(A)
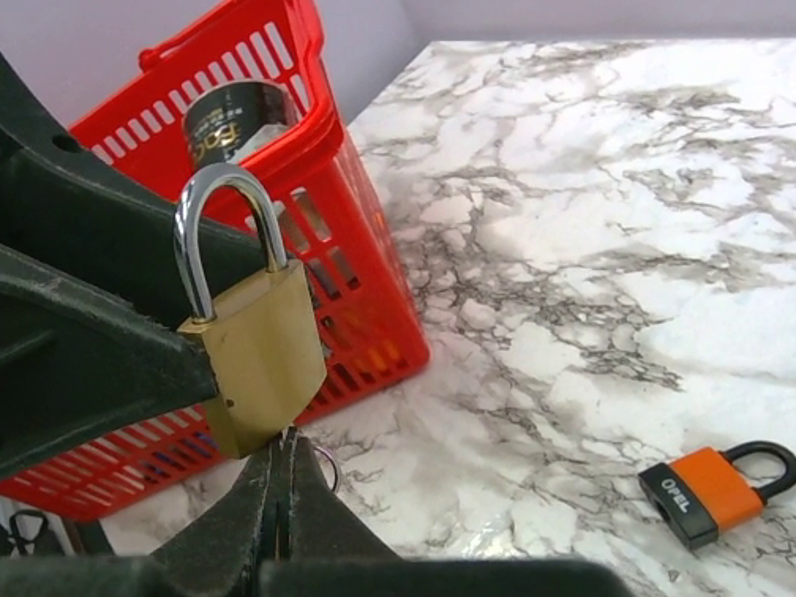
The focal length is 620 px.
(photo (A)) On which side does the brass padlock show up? left
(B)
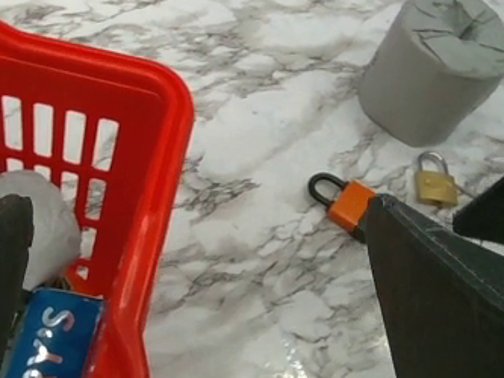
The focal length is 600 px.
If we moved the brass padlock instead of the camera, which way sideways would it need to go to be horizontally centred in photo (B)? left
